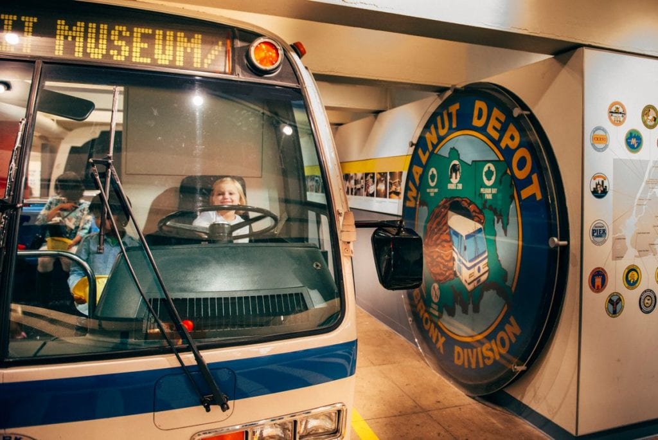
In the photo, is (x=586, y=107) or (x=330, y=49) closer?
(x=586, y=107)

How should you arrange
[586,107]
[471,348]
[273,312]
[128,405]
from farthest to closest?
[471,348], [586,107], [273,312], [128,405]

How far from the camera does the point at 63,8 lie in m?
1.64

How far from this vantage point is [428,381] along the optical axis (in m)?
4.43

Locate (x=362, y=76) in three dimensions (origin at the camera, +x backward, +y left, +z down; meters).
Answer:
(-4.45, -0.34, -1.43)

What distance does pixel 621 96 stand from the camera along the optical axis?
10.4 feet

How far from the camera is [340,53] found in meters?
4.32

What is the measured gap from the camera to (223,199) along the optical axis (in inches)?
72.7

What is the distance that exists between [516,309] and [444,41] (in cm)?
277

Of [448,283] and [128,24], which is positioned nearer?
[128,24]

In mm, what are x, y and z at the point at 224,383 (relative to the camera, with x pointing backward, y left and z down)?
(-1464, 342, 534)

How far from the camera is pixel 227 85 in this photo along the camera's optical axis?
1.83 metres

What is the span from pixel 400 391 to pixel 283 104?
3.19 m

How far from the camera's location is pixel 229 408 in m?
1.47

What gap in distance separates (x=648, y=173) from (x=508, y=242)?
42.7 inches

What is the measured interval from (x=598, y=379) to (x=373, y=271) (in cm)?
355

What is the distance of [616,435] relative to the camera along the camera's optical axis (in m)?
3.26

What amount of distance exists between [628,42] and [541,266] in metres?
1.75

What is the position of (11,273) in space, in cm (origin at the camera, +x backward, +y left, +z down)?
(-141, 100, 17)

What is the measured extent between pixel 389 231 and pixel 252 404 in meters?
0.84

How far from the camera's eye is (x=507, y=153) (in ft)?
11.8

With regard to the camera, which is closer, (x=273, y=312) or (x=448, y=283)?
(x=273, y=312)

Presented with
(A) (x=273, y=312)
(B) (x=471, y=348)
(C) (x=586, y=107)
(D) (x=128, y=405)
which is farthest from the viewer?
(B) (x=471, y=348)
